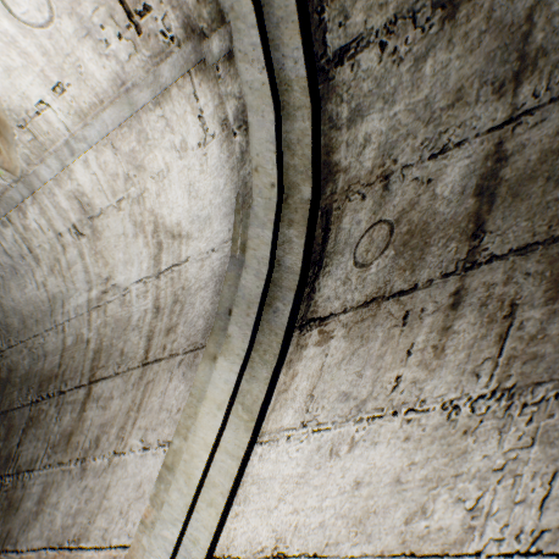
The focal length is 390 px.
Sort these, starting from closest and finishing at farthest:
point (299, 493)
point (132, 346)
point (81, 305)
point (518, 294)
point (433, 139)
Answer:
point (518, 294) → point (433, 139) → point (299, 493) → point (132, 346) → point (81, 305)

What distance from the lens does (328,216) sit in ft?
3.36

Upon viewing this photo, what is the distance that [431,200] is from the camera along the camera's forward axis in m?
0.92

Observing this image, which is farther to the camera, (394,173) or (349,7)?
(394,173)

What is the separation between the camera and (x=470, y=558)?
754 millimetres

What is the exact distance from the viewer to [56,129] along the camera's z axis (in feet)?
3.67

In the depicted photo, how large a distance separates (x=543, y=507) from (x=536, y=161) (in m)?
0.68

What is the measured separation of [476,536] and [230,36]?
116 cm

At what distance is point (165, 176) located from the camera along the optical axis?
1.17 m

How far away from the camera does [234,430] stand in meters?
1.07

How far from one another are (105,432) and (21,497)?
57cm

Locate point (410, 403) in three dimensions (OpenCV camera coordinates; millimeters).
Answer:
(298, 281, 884)

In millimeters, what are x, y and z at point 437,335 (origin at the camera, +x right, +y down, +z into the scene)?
(358, 126, 886)

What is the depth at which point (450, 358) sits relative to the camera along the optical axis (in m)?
0.86

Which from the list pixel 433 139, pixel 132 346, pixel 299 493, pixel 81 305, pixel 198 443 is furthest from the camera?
pixel 81 305

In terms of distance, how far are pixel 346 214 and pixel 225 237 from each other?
0.38 meters

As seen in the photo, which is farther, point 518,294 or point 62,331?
point 62,331

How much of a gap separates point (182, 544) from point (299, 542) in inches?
13.9

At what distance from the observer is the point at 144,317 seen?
137 centimetres

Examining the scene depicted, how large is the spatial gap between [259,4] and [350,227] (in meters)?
0.53

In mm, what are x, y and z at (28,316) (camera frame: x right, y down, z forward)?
(-1057, 158, 1639)

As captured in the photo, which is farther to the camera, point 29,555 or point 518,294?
point 29,555

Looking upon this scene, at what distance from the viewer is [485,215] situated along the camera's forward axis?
865 millimetres
